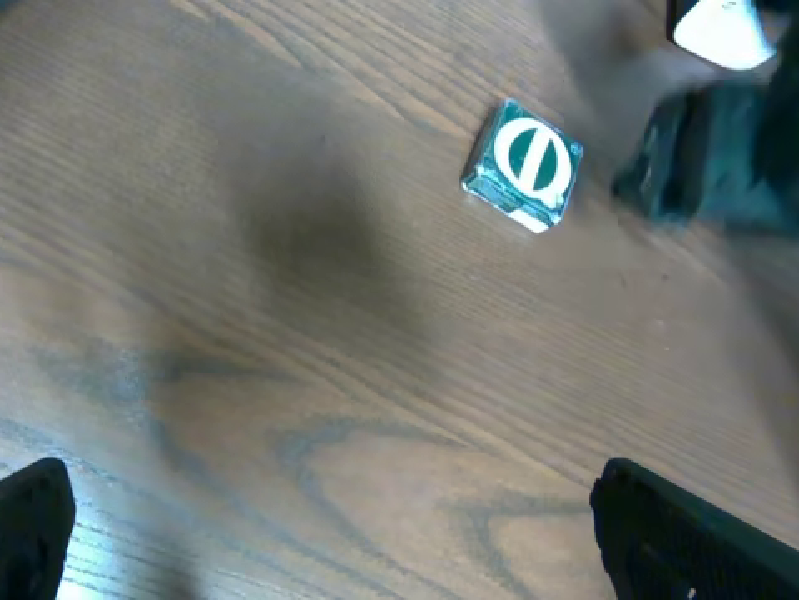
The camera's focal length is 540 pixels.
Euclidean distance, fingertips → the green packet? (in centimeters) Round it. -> 30 centimetres
